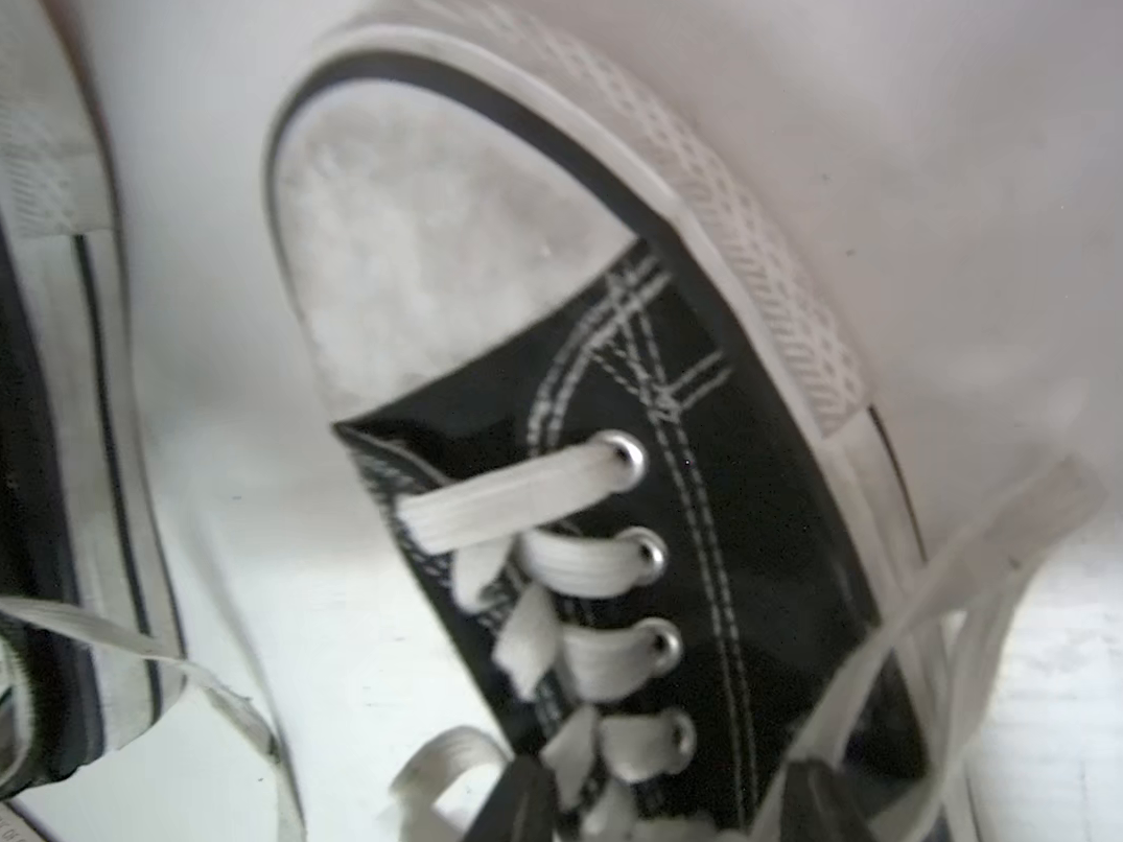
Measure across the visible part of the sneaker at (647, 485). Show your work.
Real size ~ 8.1 cm
Edges: (419, 585), (868, 390)
Size in the image = sqrt((868 - 419)**2 + (585 - 390)**2) = 490 px
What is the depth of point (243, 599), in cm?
22.3
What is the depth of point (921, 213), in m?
0.11
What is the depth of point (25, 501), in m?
0.20
